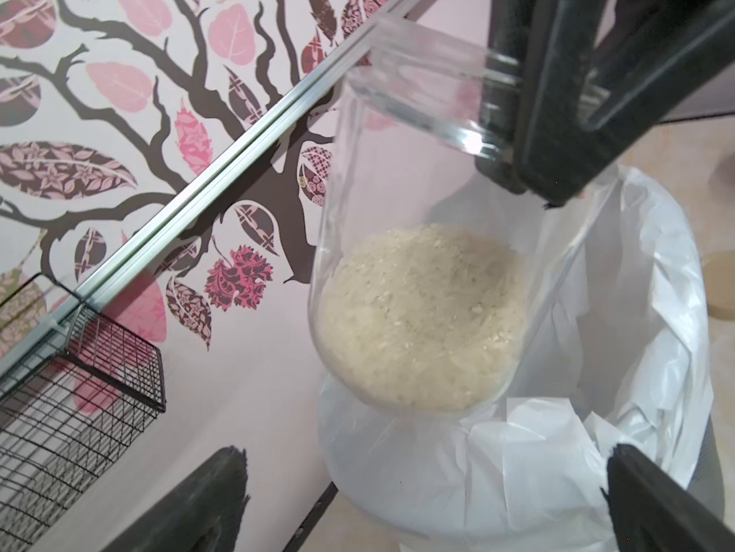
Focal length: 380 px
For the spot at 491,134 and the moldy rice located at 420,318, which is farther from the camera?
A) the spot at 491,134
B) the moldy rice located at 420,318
B) the moldy rice located at 420,318
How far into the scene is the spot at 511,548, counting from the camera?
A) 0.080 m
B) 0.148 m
B) 0.148 m
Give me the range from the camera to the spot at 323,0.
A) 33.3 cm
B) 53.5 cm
B) 53.5 cm
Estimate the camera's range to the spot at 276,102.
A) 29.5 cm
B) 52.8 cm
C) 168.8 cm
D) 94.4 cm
B) 52.8 cm
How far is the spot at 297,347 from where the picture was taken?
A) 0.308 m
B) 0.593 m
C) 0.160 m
B) 0.593 m
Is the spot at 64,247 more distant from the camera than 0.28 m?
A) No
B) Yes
B) Yes
